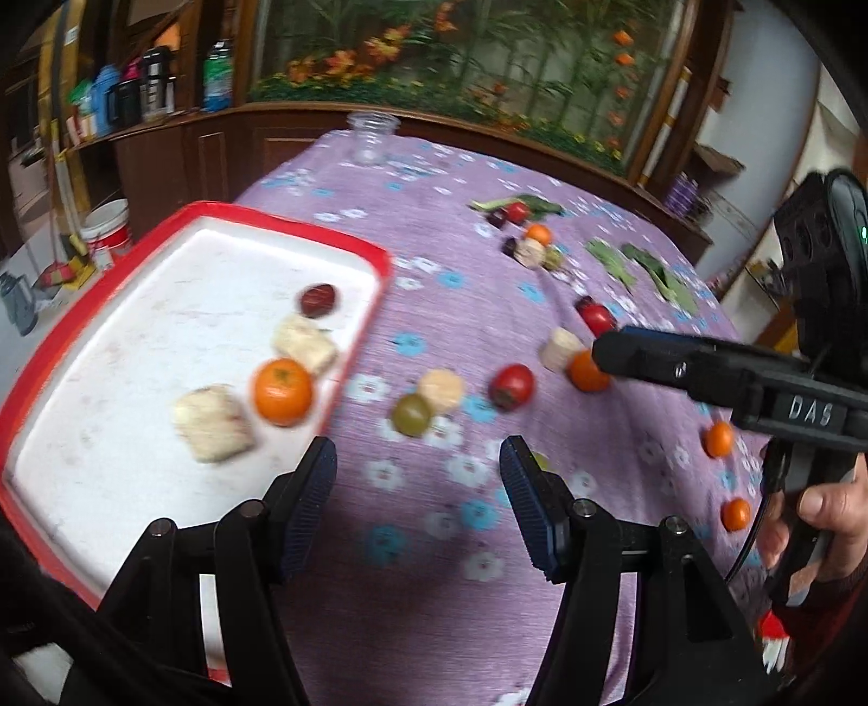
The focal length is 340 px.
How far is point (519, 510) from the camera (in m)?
0.090
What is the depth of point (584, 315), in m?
0.287
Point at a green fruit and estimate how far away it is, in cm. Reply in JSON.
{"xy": [412, 414], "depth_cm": 18.3}
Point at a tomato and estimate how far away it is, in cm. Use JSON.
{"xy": [511, 386], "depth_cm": 20.3}
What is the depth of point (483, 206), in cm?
42.6
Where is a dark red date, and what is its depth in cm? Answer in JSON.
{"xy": [317, 300], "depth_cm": 21.7}
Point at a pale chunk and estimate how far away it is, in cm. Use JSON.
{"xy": [441, 389], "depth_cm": 19.7}
